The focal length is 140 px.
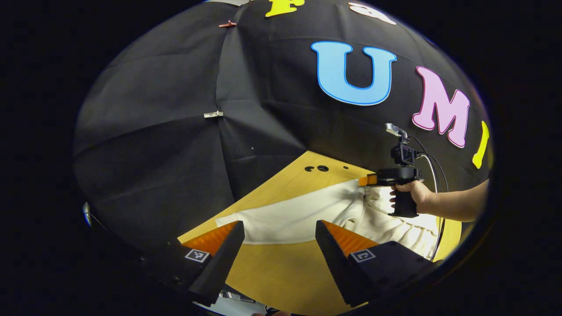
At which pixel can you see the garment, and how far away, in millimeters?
(307,217), 368 millimeters

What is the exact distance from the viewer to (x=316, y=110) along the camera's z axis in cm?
54.4

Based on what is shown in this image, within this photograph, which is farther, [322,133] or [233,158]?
[233,158]

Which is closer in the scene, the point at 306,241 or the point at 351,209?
the point at 306,241

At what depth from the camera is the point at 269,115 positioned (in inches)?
26.38

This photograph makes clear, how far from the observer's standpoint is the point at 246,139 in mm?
719

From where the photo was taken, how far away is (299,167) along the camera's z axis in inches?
24.07

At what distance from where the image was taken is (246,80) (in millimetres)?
577

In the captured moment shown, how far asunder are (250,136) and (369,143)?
1.889 feet

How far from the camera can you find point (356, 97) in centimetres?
40.5

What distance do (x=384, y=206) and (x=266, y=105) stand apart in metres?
0.711

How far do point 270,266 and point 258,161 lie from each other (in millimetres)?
612

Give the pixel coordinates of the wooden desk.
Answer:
[281, 272]

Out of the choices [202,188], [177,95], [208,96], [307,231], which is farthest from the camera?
[202,188]

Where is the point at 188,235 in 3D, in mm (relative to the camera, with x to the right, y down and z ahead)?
(-254, 231, 276)

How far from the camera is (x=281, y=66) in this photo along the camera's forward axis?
0.480 meters

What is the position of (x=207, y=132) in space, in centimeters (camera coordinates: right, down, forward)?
(-35.8, -16.5, 61.5)

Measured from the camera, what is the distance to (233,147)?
71.4 centimetres

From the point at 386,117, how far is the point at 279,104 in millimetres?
475
